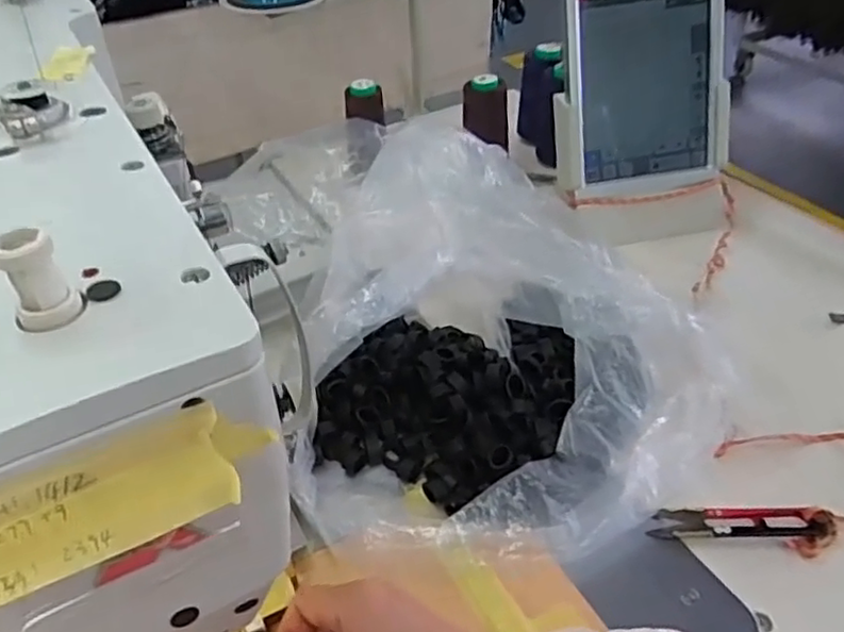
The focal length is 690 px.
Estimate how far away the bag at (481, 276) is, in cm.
47.5
